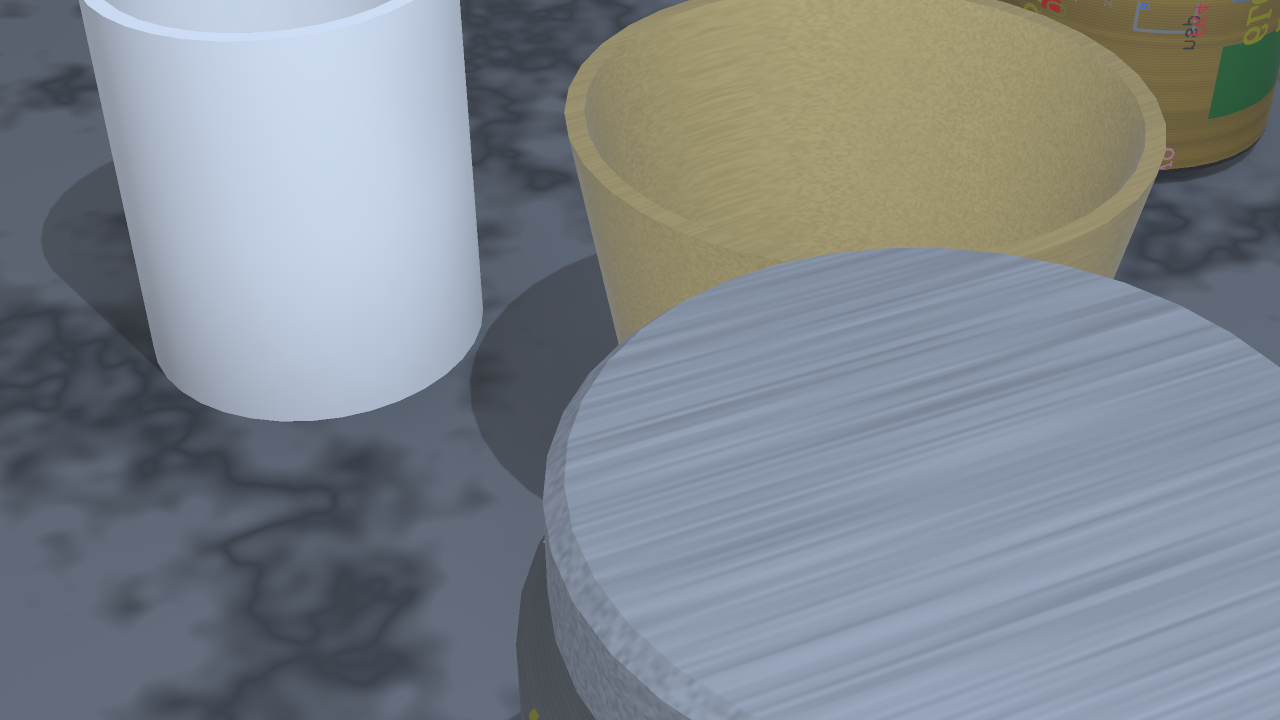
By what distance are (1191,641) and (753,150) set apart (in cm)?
18.2

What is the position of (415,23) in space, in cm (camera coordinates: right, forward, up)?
(-3.8, 29.6, 5.7)

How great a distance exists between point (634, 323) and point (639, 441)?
0.342ft

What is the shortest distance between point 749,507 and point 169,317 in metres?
0.20

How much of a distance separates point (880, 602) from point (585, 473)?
0.098 ft

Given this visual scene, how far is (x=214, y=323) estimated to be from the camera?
0.32 metres

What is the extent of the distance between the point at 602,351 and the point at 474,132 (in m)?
0.09

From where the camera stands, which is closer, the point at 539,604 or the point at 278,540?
the point at 539,604

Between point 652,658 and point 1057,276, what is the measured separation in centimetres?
6.8

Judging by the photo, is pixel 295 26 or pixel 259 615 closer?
pixel 259 615

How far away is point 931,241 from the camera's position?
1.035 feet

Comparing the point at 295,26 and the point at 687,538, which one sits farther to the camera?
the point at 295,26

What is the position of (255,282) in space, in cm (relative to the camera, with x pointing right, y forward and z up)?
(-6.8, 31.0, 1.4)

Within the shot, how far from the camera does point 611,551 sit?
0.492ft

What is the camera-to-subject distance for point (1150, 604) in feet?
0.47

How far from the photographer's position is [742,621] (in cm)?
14.3

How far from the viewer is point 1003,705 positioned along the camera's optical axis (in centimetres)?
13.6

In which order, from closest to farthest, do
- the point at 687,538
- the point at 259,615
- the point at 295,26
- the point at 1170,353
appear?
1. the point at 687,538
2. the point at 1170,353
3. the point at 259,615
4. the point at 295,26

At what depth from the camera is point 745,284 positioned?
0.597 feet

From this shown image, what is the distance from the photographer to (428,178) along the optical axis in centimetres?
31.3

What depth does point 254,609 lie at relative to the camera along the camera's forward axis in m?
0.29

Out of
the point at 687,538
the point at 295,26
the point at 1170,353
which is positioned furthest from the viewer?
the point at 295,26

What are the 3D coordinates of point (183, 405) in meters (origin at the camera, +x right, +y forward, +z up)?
(-0.087, 0.332, -0.009)
